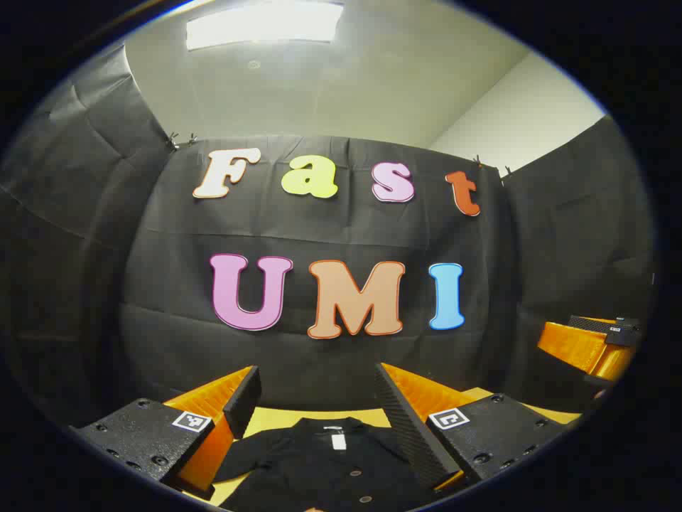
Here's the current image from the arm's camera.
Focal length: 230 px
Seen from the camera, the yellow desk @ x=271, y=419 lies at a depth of 0.500 metres.
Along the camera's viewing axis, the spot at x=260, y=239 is 0.776 metres out.
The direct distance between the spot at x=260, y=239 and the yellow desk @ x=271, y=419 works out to 0.715 metres.
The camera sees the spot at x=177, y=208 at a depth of 0.771 metres.
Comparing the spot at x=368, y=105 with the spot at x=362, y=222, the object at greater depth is the spot at x=368, y=105.
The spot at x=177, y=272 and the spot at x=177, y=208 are 0.328 metres apart.
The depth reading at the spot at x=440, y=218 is 0.842 metres.
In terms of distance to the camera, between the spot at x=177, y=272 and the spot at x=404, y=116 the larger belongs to the spot at x=404, y=116.
